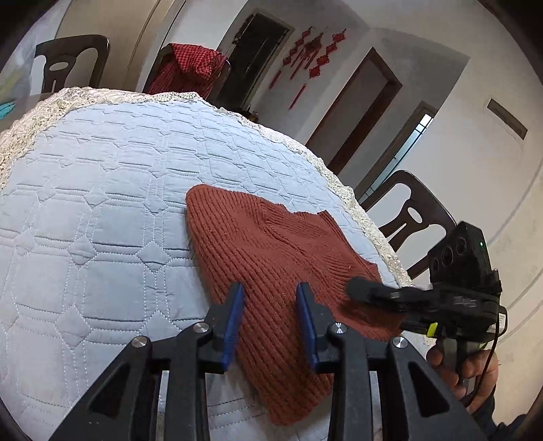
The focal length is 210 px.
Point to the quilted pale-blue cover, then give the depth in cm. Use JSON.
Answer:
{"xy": [101, 210], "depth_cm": 14.2}

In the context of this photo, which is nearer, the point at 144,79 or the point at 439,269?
the point at 439,269

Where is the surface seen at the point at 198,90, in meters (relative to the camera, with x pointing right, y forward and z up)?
(-0.334, 0.785, 0.677)

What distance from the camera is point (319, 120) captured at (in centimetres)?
216.9

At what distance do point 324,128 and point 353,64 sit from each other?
1018mm

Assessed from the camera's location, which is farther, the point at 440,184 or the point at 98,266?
the point at 440,184

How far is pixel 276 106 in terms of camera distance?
103.05 inches

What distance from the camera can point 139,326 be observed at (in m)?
0.10

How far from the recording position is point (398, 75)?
72.85 inches

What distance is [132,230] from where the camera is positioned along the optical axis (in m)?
0.15

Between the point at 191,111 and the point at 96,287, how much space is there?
0.44 meters

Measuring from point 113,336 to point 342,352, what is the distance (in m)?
0.13

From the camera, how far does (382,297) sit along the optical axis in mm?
141

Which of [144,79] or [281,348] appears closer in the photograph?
[281,348]

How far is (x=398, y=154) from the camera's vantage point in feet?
7.56

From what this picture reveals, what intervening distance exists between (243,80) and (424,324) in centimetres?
410.2

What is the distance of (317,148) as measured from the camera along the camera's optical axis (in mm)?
2782

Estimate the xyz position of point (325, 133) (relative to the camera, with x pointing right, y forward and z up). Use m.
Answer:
(0.802, 2.624, 1.399)

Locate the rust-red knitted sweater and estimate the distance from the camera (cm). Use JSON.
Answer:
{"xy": [271, 251], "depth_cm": 17.4}
